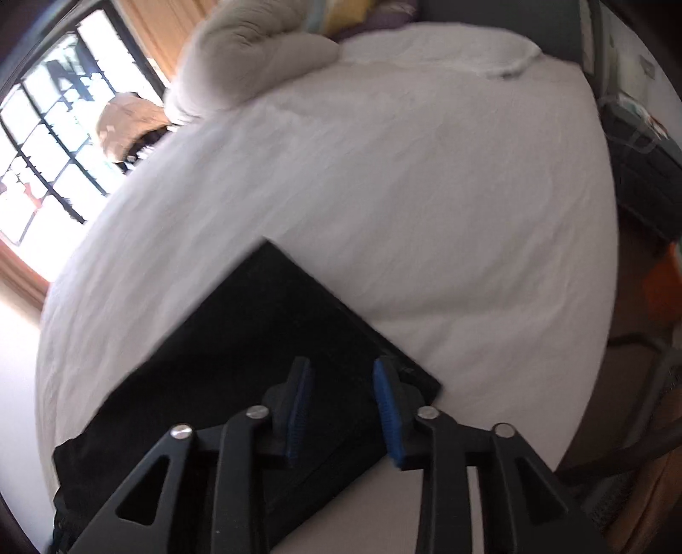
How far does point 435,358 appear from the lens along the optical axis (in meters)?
0.145

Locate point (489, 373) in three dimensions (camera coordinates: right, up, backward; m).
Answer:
(0.086, -0.045, -0.131)

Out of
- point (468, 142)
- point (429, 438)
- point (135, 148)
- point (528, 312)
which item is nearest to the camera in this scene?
point (429, 438)

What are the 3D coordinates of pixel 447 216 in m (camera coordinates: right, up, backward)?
(0.086, 0.062, -0.192)

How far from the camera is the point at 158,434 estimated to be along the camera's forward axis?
0.154m

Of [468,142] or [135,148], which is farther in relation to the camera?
[135,148]

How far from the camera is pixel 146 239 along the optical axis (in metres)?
0.335

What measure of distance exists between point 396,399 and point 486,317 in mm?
97

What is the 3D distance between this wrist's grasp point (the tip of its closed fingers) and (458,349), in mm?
70

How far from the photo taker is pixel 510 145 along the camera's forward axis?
21.5cm

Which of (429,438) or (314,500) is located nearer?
(429,438)

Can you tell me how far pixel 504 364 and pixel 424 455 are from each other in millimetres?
100

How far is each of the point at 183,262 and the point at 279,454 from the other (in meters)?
0.267

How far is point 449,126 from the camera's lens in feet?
0.848

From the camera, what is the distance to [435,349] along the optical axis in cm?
14.7

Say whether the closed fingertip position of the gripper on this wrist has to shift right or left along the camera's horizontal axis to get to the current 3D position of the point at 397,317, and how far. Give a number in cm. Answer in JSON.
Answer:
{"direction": "right", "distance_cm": 3.5}

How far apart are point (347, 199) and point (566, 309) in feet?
0.664

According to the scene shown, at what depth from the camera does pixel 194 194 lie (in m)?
0.350

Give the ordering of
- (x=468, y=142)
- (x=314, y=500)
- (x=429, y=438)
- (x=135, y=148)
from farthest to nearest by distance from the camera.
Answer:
(x=135, y=148)
(x=468, y=142)
(x=314, y=500)
(x=429, y=438)

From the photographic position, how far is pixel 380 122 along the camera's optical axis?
30.0 centimetres

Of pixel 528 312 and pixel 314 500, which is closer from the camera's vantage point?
pixel 314 500

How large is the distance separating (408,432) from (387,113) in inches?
15.34

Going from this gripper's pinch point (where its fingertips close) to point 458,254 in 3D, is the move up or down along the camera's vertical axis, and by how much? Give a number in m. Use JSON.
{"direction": "up", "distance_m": 0.065}

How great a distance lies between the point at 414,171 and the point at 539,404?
22.2cm

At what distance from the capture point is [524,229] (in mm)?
167

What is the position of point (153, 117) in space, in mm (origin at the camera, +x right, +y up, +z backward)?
(-1395, 1324, -1250)

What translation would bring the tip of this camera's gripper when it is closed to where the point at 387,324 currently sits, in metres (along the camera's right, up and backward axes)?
(0.028, 0.018, -0.035)
